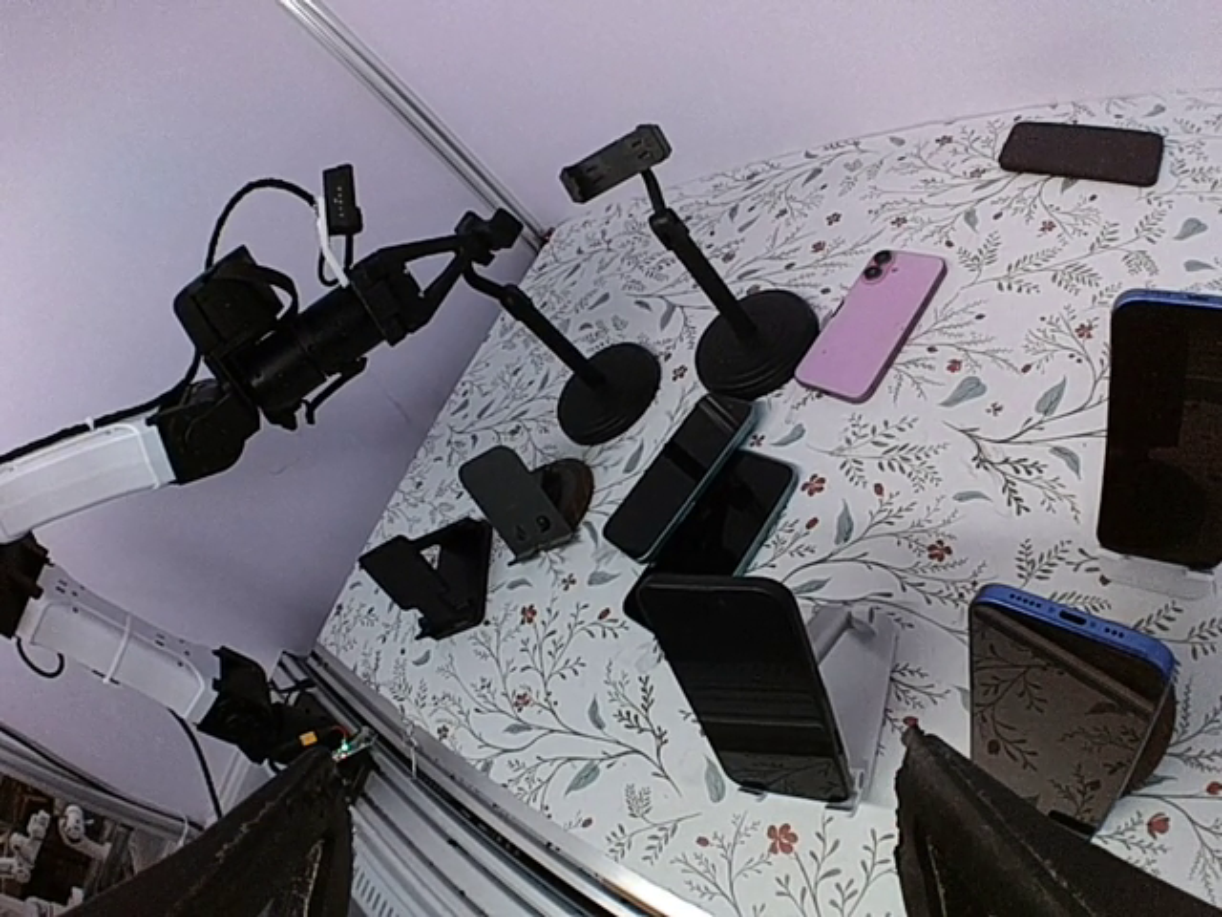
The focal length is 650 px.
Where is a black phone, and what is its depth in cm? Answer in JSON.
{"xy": [718, 421], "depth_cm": 50.2}
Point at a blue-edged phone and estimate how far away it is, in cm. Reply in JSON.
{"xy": [1159, 505], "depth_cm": 22.1}
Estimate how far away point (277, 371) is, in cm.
43.3
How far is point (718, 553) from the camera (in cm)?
43.3
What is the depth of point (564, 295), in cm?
81.3
